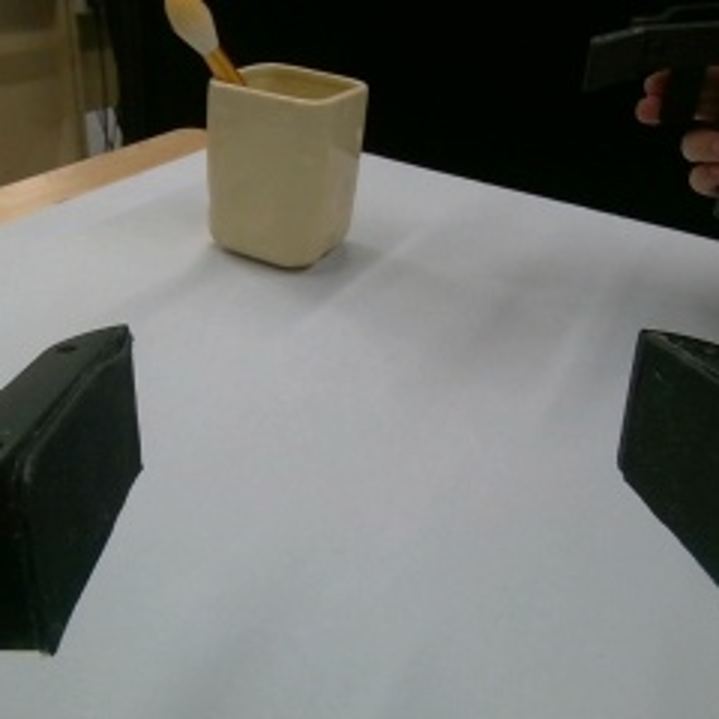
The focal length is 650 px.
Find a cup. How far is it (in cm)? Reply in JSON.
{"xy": [286, 163], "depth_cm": 39.0}
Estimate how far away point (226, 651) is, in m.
0.215
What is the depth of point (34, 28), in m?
1.711
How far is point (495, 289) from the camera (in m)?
0.436
